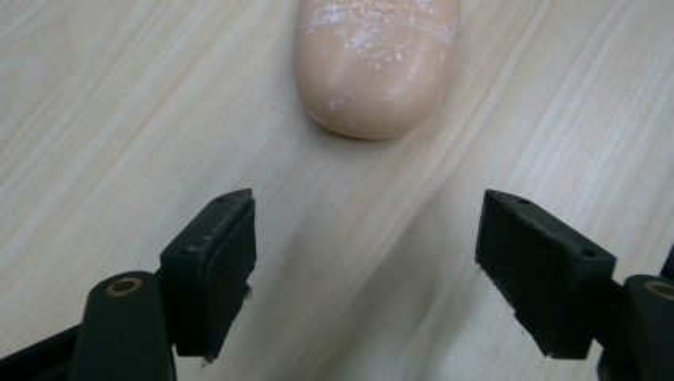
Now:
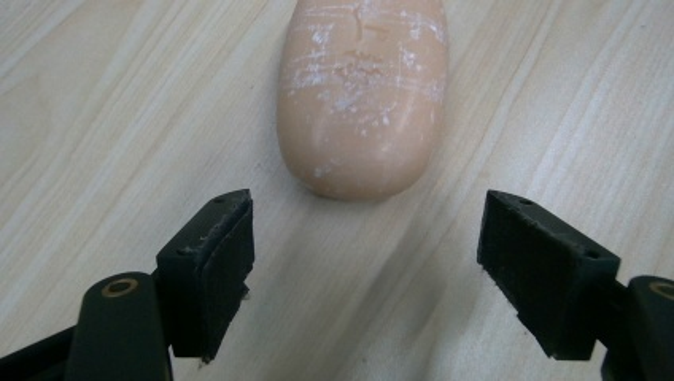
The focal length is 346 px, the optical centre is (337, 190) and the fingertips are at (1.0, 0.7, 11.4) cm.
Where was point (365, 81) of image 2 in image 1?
[380, 20]
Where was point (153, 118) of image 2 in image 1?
[173, 60]
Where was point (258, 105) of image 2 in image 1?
[275, 52]
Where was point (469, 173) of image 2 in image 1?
[474, 124]
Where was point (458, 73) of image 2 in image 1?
[468, 30]
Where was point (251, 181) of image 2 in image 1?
[266, 122]
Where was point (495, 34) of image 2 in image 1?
out of view
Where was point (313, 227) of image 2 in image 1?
[324, 164]
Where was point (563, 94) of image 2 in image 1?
[568, 52]
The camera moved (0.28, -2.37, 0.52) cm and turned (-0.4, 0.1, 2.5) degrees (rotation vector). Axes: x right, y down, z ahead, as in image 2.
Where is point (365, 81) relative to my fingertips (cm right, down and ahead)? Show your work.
In image 1: (380, 20)
Lens distortion: small
Without the rotation = (380, 20) rotated by (0.4, -0.1, -2.5) degrees = (372, 15)
Parallax in y = 15 − 81 = -66 px
Pixels from centre = 15 − 190 = -175 px
Depth = (focal length × move down − pixels from centre × move ahead) ÷ parallax = (346 × (-2.37) − (-175) × 0.52) ÷ (-66) = (-820.02 − (-91)) ÷ (-66) = -729.02 ÷ (-66) = 11.0 cm
Right of the camera = (x − centre x) × depth ÷ focal length = (365 − 337) × 11.0 ÷ 346 = 0.9 cm
Down from the camera = (y − centre y) × depth ÷ focal length = (81 − 190) × 11.0 ÷ 346 = -3.5 cm
From the fingertips = (right, down, depth) − fingertips = (0.9, -3.5, 11.0) − (1.0, 0.7, 11.4) = (-0.1, -4.2, -0.4) cm
Would closing now pinch that exact spot? no
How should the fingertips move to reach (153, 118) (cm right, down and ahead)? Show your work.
In image 1: (173, 60)
Lens distortion: small
Without the rotation = (173, 60) rotated by (0.4, -0.1, -2.5) degrees = (166, 64)
Parallax in y = 64 − 118 = -54 px
Pixels from centre = 64 − 190 = -126 px
Depth = (focal length × move down − pixels from centre × move ahead) ÷ parallax = (346 × (-2.37) − (-126) × 0.52) ÷ (-54) = (-820.02 − (-65.52)) ÷ (-54) = -754.5 ÷ (-54) = 14.0 cm
Right of the camera = (x − centre x) × depth ÷ focal length = (153 − 337) × 14.0 ÷ 346 = -7.4 cm
Down from the camera = (y − centre y) × depth ÷ focal length = (118 − 190) × 14.0 ÷ 346 = -2.9 cm
From the fingertips = (right, down, depth) − fingertips = (-7.4, -2.9, 14.0) − (1.0, 0.7, 11.4) = (-8.4, -3.6, 2.6) cm
Would closing now pinch that exact spot? no
